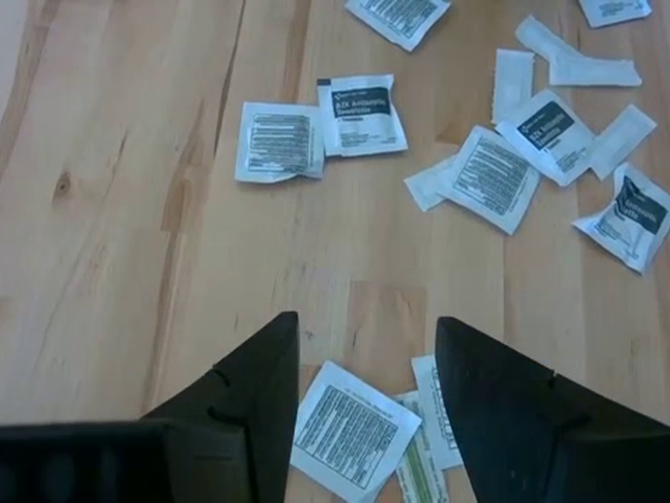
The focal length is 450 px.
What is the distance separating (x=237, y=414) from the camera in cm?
6.1

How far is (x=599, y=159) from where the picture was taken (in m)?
0.280

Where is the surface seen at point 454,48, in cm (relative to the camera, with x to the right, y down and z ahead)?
(7.9, -13.5, 30.1)

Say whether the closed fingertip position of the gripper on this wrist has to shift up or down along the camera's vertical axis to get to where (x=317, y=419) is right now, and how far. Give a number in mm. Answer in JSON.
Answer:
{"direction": "down", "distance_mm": 66}

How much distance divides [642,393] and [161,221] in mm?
282

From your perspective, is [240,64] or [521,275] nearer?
[521,275]

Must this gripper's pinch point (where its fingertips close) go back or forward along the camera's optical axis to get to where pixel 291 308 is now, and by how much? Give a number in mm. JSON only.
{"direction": "forward", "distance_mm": 137}

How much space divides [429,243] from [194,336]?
5.49 inches

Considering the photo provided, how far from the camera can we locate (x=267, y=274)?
0.251m

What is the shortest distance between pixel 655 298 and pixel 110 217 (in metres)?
0.315

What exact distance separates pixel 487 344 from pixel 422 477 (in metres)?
0.166

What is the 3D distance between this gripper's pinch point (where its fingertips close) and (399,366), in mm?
139

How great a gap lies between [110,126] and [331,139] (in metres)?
0.134

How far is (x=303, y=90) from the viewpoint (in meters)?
0.285

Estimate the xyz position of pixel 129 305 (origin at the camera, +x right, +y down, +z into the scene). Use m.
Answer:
(-0.111, 0.029, 0.242)

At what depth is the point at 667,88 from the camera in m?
0.300

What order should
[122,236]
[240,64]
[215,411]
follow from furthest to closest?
[240,64]
[122,236]
[215,411]

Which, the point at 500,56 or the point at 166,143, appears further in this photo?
the point at 500,56

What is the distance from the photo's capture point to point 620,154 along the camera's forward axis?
0.927 feet

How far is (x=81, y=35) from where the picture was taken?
0.948 ft

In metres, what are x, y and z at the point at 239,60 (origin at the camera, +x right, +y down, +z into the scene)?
(-0.061, -0.122, 0.289)

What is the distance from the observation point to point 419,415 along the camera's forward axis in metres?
0.233

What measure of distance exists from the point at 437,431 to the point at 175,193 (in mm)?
195

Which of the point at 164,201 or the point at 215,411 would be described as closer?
the point at 215,411

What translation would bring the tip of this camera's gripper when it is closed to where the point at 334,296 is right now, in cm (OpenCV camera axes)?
(-1.0, 0.5, 14.0)

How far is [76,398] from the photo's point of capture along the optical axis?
22.7 cm

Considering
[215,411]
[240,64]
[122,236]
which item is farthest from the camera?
[240,64]
